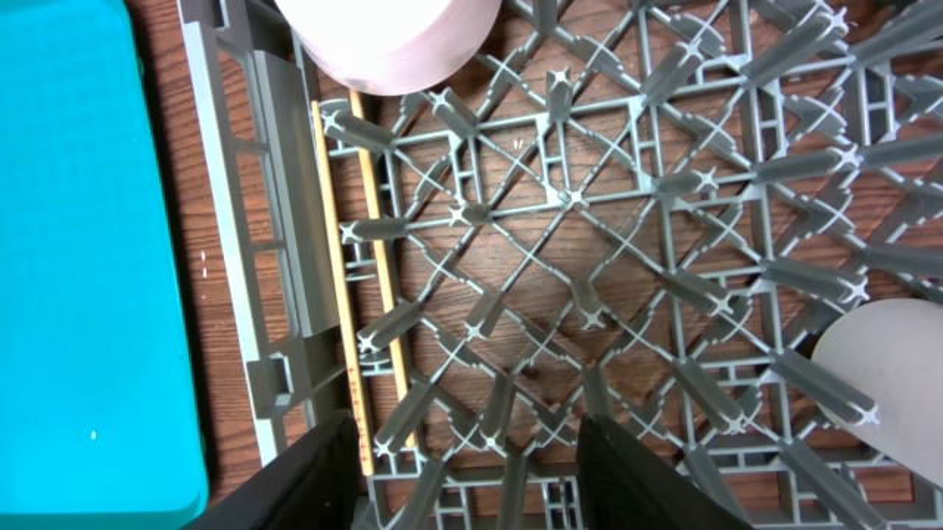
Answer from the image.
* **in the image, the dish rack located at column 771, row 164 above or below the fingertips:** Above
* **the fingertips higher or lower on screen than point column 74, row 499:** Higher
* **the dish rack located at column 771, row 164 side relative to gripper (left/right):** Right
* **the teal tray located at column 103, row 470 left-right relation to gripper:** Left
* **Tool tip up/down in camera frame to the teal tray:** Down
